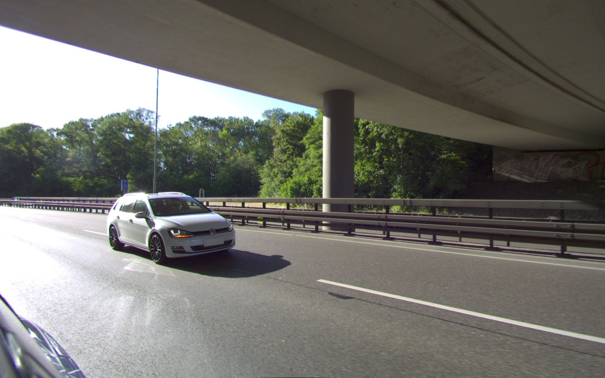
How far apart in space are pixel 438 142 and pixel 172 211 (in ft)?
73.8

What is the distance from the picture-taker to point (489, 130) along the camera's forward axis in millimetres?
18138

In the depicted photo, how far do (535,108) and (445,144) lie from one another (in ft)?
39.2

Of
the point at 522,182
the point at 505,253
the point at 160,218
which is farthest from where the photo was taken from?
the point at 522,182

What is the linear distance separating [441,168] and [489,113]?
14133mm

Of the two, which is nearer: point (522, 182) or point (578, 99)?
point (578, 99)

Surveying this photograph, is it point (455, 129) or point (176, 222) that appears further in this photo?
point (455, 129)

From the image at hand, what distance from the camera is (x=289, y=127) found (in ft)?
172

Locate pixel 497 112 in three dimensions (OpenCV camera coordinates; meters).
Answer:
(9.70, -3.55, 15.31)

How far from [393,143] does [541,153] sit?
11.4 metres

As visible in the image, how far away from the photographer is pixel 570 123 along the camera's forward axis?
18863 mm

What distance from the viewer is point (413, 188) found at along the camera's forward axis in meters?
26.2

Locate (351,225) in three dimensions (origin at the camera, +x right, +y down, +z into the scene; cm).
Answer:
(172, 116, 1009)

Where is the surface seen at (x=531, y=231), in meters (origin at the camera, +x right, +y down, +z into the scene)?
(5.00, 0.91, 6.74)

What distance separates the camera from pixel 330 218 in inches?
400

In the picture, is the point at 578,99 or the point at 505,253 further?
the point at 578,99

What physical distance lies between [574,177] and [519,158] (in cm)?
370

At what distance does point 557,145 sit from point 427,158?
8.63 m

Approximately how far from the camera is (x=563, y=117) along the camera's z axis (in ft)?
58.2

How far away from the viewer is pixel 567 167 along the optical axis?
23632 mm

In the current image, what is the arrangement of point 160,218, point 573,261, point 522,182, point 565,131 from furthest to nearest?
point 522,182 > point 565,131 > point 160,218 > point 573,261

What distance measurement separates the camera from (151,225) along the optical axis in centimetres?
807

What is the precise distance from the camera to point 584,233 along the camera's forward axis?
617 cm
